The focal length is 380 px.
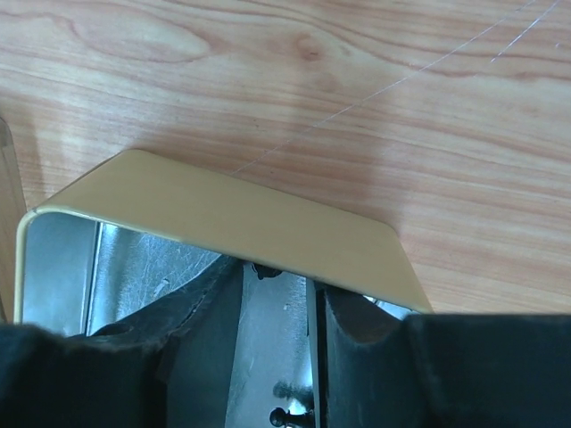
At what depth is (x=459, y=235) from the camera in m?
0.15

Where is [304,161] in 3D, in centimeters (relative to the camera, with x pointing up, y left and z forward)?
(1.9, -0.7, 13.6)

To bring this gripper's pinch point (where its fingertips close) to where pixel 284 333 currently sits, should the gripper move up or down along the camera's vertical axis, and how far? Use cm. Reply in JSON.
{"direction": "down", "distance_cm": 3.6}

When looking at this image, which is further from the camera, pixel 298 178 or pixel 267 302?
pixel 267 302

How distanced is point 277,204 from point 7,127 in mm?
99

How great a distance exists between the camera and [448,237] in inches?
5.80

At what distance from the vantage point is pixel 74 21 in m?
0.12

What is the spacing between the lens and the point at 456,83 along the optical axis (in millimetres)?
124

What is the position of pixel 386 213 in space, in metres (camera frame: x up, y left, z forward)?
(0.000, -0.038, 0.144)

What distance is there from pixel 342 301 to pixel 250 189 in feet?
0.19

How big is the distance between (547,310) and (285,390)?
0.12 meters

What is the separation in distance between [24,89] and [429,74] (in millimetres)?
135

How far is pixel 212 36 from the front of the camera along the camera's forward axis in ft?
0.39

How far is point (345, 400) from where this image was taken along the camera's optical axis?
0.197 feet

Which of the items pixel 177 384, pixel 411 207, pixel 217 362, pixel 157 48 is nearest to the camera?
pixel 177 384

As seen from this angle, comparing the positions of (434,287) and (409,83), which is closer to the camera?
(409,83)

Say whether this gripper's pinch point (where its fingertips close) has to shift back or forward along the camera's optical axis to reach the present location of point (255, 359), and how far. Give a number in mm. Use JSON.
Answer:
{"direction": "forward", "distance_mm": 27}

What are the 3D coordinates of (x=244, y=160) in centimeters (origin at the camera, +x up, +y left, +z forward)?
(1.9, 1.5, 13.7)

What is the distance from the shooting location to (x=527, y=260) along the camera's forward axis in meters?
0.15

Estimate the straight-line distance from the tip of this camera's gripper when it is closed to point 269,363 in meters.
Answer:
0.06

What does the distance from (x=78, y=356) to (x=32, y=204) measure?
13.4 centimetres

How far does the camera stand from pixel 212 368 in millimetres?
90

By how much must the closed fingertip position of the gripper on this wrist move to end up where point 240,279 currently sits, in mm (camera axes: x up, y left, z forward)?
(-7, 11, -10)

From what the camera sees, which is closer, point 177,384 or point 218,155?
point 177,384

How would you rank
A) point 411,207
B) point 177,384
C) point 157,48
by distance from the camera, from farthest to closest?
1. point 411,207
2. point 157,48
3. point 177,384

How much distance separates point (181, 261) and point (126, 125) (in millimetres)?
56

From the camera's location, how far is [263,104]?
0.13m
